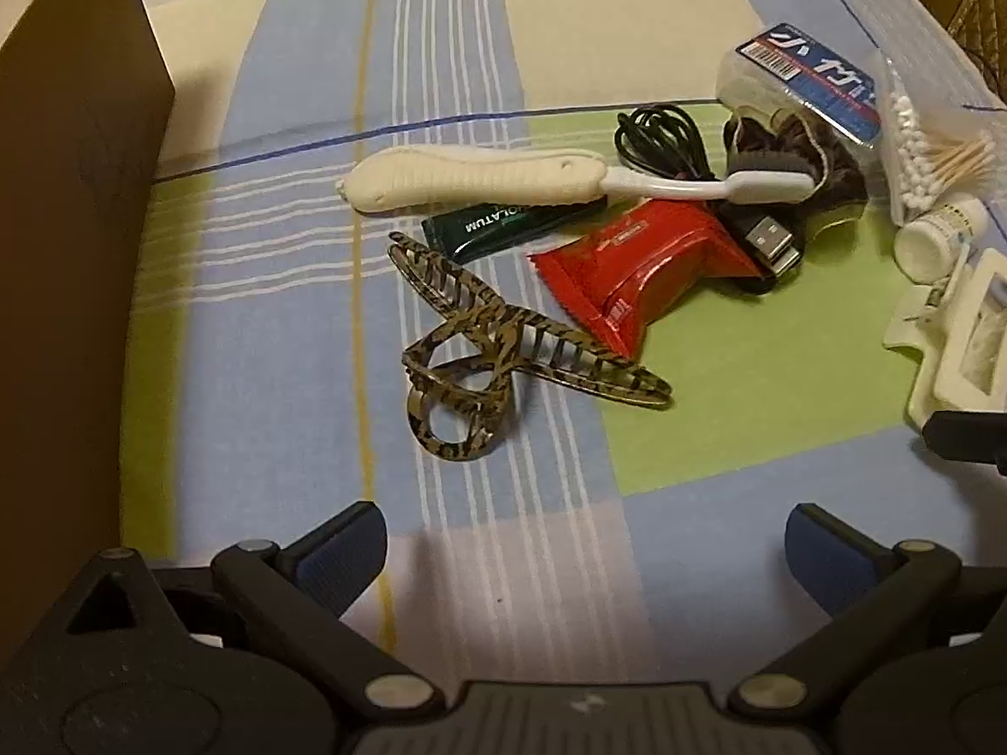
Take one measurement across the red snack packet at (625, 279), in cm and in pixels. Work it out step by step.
True size ≈ 6.0 cm
Edge pixels: (569, 316), (719, 220)
Size in the image = √((719 - 569)² + (316 - 220)²) = 178 px
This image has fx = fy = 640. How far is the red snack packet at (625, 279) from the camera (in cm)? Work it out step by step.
Distance from the camera = focal length × true size / size in the image = 640 × 6.0 / 178 = 21.6 cm
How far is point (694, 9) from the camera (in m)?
0.319
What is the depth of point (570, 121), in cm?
26.3
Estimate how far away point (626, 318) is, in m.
0.201
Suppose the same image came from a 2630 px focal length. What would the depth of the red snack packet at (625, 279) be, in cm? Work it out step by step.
Distance from the camera = focal length × true size / size in the image = 2630 × 6.0 / 178 = 88.7 cm
